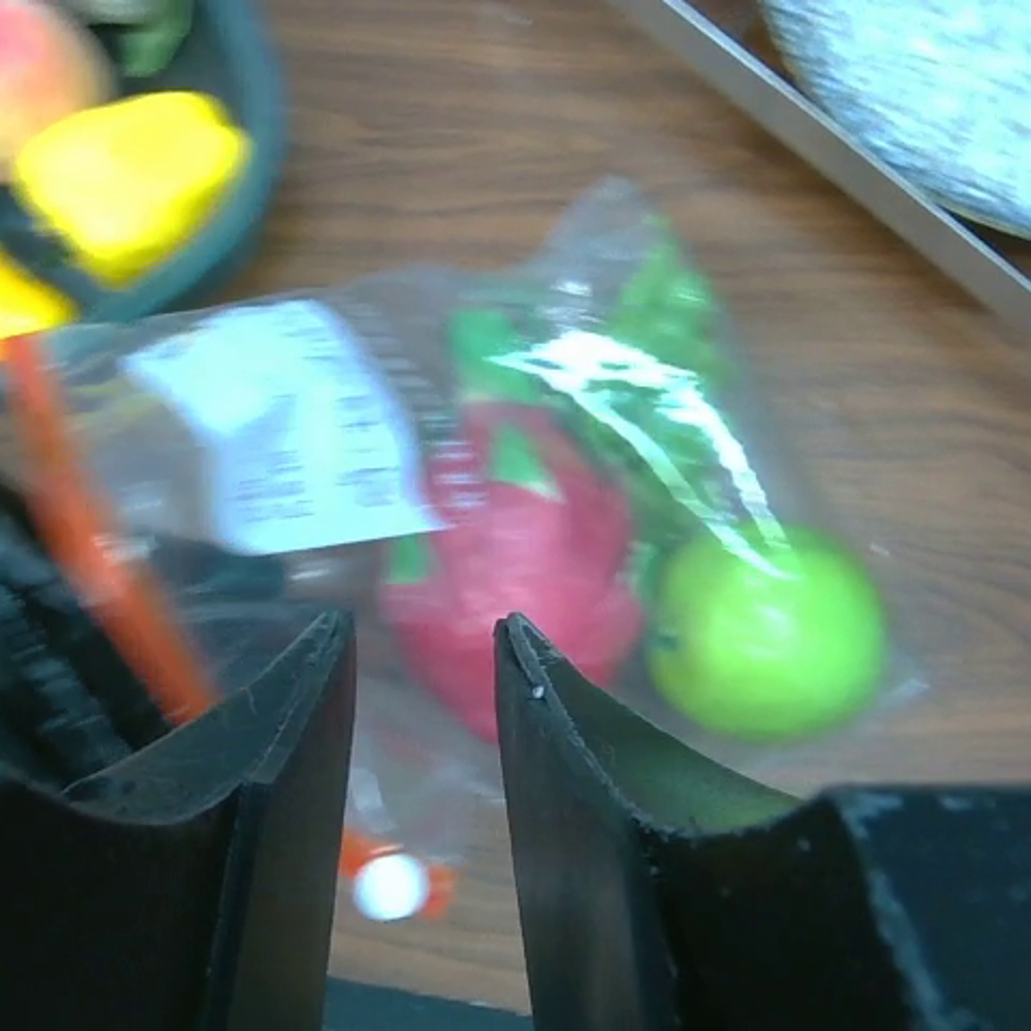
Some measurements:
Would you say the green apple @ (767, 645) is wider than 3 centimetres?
Yes

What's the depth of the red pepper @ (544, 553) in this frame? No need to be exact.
27 centimetres

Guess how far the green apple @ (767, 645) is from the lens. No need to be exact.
27 centimetres

